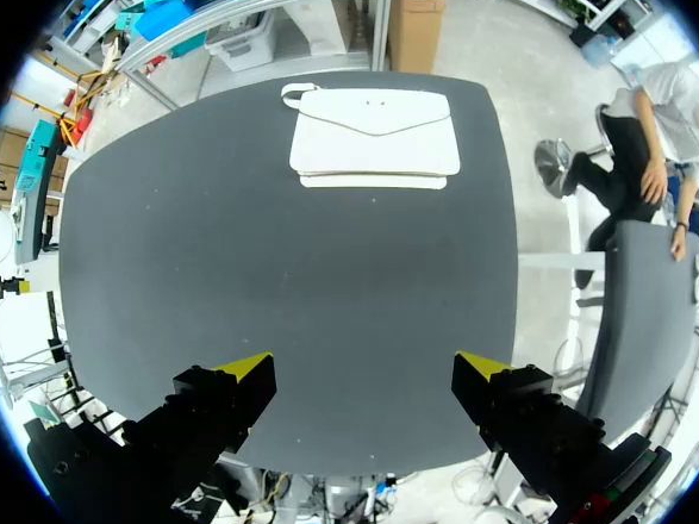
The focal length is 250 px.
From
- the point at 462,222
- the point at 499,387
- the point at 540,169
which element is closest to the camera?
the point at 499,387

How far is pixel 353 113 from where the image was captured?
0.872 ft

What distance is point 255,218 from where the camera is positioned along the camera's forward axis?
0.336 m

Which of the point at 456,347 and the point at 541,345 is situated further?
the point at 541,345

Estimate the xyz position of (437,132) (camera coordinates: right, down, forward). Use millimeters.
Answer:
(105, -157, 263)

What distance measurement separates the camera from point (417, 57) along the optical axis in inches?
26.64

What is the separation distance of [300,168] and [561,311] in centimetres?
146.0

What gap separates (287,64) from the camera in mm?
958

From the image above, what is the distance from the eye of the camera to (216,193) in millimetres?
339

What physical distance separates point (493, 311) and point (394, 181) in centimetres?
23.2

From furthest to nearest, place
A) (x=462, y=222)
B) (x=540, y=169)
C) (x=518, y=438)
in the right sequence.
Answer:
1. (x=540, y=169)
2. (x=462, y=222)
3. (x=518, y=438)

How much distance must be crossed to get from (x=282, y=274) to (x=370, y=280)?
0.390 feet

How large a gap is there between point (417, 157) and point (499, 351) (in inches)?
11.86

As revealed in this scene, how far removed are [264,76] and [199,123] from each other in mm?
939

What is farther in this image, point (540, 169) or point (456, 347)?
point (540, 169)

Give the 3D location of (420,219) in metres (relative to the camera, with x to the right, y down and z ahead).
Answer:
(0.095, -0.056, 0.323)

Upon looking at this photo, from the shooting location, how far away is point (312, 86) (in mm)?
294

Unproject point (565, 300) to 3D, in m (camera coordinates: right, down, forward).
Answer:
(1.176, 0.215, 0.994)

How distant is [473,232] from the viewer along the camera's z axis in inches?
12.53

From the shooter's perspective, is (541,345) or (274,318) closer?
(274,318)

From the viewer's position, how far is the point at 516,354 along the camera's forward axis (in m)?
1.022

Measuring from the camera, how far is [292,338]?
1.094 ft

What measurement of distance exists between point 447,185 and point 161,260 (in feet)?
1.549
